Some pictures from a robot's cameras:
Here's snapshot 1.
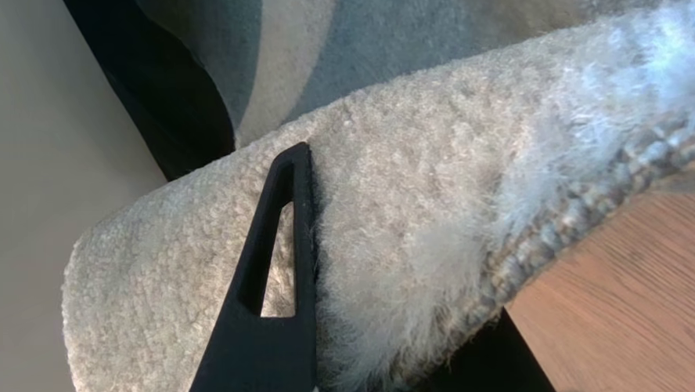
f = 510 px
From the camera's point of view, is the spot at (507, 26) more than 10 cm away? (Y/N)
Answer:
Y
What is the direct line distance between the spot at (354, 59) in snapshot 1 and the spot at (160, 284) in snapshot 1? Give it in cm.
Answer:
Approx. 24.1 cm
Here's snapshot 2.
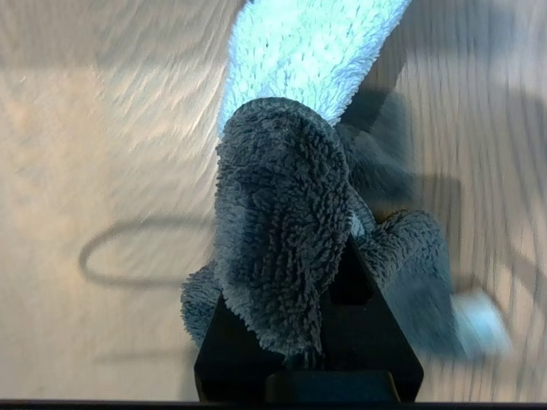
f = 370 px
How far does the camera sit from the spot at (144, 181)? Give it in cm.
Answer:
Approx. 22.6 cm
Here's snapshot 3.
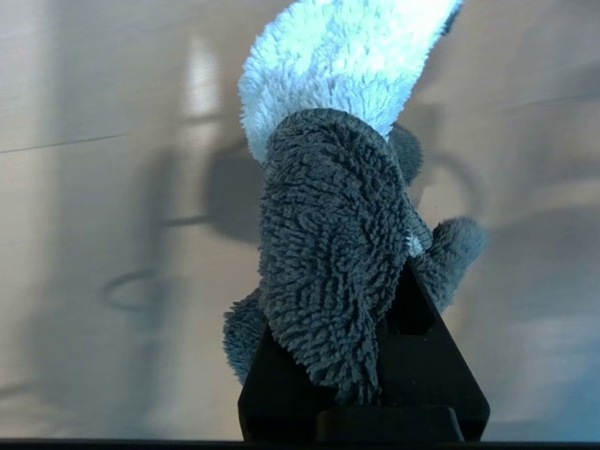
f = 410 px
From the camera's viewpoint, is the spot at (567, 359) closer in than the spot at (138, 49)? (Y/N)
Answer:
N
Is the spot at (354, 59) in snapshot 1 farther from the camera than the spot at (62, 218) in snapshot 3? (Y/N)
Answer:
Y
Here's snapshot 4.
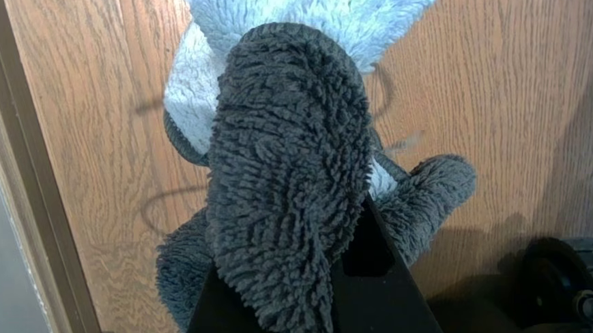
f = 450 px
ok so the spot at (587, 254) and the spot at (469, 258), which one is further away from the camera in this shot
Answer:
The spot at (469, 258)
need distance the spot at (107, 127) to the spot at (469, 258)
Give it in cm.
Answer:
Approx. 48.3 cm
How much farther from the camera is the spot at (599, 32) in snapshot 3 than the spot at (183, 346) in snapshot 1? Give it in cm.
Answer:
10.4 cm
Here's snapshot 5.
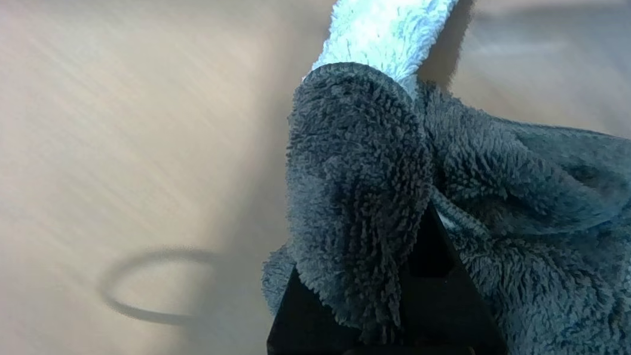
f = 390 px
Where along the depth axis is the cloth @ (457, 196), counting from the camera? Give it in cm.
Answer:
Approx. 13.8 cm
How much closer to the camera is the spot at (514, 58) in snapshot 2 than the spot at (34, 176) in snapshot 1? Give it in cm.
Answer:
13.1 cm
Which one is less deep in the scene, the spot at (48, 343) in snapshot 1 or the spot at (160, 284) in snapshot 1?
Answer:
The spot at (160, 284) in snapshot 1
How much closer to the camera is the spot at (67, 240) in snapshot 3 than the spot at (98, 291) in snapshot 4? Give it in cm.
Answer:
27.6 cm
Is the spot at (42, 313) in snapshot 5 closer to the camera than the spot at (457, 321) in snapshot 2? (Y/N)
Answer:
N
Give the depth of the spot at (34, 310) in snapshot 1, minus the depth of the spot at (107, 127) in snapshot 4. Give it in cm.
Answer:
-16.1 cm
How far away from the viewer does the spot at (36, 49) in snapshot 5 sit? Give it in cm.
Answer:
Approx. 21.1 cm
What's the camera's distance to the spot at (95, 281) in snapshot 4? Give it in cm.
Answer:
Approx. 58.7 cm
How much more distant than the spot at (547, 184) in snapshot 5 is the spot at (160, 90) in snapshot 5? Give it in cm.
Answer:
Approx. 6.4 cm
